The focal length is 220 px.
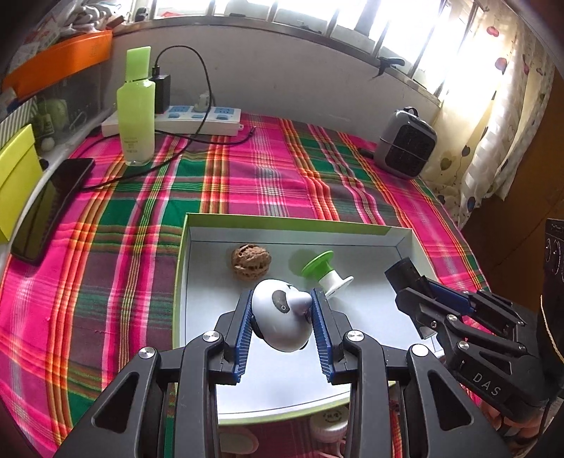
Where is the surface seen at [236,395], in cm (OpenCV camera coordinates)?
(-3.1, 10.4, 11.6)

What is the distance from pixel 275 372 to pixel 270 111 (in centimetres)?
53.2

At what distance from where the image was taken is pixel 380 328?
0.174 m

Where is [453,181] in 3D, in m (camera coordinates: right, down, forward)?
(0.603, -0.206, 0.569)

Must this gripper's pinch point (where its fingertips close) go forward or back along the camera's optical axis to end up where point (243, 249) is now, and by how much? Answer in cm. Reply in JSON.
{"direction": "forward", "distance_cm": 3.0}

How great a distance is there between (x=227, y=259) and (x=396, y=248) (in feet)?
0.657

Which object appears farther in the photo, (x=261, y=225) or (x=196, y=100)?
(x=196, y=100)

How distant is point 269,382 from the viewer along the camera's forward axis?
128 mm

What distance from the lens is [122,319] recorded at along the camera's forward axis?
123 millimetres

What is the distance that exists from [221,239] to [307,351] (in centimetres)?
11.6

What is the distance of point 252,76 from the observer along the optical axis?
1.290 ft

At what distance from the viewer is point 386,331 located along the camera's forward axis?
0.173 m

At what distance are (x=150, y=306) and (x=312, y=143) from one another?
1.189 ft

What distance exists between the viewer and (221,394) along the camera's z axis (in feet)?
0.374

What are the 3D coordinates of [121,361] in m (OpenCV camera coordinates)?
(-0.115, 0.087, 0.105)

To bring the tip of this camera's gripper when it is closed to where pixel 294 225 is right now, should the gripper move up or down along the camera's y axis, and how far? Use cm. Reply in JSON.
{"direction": "up", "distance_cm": 4.7}

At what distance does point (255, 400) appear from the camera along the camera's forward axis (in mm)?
117

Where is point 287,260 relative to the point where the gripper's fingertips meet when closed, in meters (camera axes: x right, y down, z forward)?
(0.005, -0.016, 0.064)

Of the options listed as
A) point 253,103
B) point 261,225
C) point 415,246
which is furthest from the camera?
point 253,103

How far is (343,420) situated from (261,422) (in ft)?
0.199

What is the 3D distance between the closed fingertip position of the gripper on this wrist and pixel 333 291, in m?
0.045

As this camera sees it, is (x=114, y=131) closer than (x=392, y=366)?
No

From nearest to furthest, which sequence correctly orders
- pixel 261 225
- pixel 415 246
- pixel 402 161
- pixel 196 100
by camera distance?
pixel 261 225
pixel 415 246
pixel 402 161
pixel 196 100

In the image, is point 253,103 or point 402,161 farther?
point 253,103

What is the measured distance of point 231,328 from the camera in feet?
0.274

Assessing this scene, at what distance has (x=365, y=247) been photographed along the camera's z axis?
231 mm

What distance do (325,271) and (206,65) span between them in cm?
49.7
